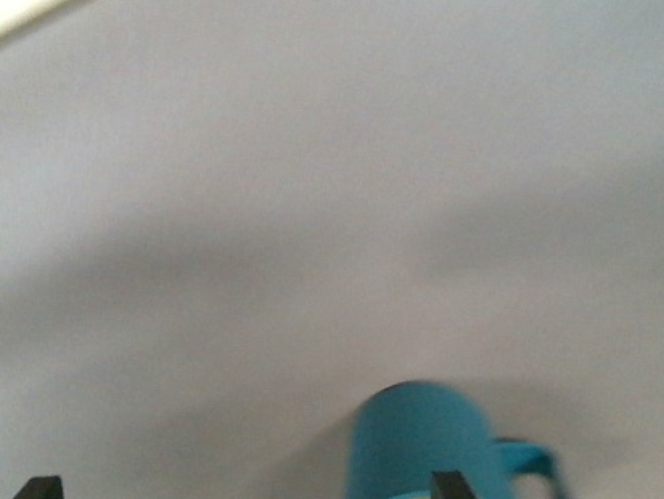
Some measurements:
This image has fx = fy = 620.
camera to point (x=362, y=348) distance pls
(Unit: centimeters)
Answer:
33.9 cm
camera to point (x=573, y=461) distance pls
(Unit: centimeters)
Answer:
35.4 cm
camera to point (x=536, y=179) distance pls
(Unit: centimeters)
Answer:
31.3 cm
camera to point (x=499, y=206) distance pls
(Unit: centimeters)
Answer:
31.8 cm
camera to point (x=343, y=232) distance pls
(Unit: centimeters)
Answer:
32.2 cm
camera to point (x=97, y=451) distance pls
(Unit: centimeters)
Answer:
36.9 cm
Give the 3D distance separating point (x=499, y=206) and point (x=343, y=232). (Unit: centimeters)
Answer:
7.9 cm
